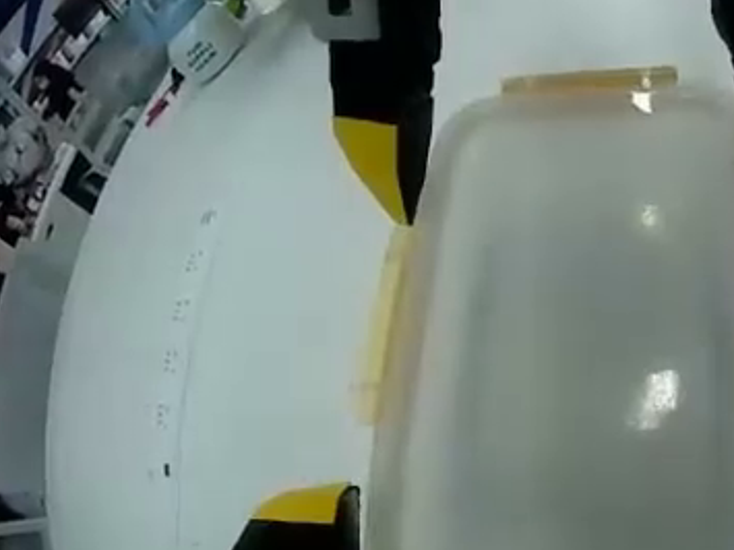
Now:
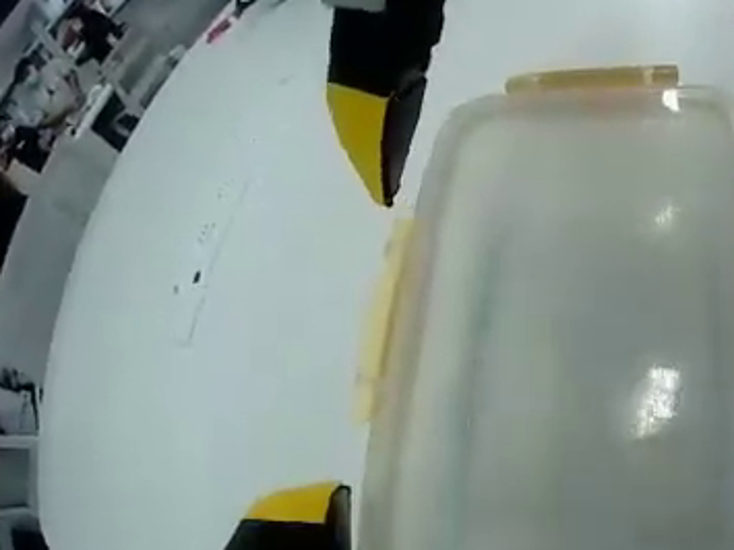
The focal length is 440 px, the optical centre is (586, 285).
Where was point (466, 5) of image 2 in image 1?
hidden
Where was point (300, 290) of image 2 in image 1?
hidden
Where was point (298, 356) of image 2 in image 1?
out of view
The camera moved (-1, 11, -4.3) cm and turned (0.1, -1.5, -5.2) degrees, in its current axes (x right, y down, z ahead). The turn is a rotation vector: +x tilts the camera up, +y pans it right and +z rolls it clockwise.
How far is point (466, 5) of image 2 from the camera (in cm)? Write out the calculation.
In image 1: hidden, so can't triangulate
Estimated depth ≈ 30.1 cm
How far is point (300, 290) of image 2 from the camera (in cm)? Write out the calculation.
In image 1: hidden, so can't triangulate
Estimated depth ≈ 21.2 cm
